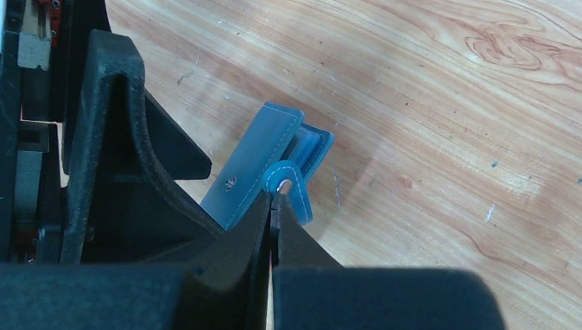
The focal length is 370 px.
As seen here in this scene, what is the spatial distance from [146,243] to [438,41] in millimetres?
207

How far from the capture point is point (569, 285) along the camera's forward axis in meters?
0.208

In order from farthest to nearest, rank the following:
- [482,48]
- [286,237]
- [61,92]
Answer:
[482,48] → [61,92] → [286,237]

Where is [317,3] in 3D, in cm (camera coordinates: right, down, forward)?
(1.8, -11.2, 25.4)

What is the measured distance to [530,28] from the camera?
22.5cm

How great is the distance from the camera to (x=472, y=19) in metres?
0.233

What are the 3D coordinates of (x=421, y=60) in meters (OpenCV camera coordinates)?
(0.084, -0.068, 0.237)

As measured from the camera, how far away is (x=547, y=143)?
0.217m

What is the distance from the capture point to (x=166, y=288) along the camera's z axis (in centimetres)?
3.3

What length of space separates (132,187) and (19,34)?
0.171ft

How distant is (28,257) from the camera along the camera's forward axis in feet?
0.408

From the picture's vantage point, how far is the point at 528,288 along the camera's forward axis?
0.696 feet

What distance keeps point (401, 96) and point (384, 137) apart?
29 mm

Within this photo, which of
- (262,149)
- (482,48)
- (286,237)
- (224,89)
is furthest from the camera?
(224,89)

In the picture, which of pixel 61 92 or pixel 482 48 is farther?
pixel 482 48

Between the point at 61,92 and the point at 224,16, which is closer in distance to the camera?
the point at 61,92

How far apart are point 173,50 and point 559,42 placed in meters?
0.255

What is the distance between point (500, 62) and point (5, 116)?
248 millimetres

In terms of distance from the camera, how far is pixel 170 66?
0.273m

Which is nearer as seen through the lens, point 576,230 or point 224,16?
point 576,230

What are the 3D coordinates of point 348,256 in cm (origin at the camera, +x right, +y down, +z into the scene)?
(3.6, 5.7, 23.4)

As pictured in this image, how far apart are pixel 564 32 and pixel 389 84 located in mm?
107

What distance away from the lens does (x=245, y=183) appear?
192mm
